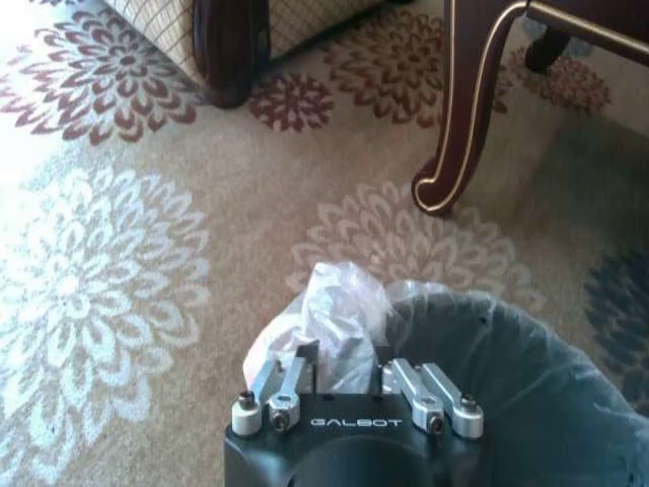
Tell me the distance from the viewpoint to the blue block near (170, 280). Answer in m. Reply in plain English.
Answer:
I don't see the blue block anywhere in the frame.
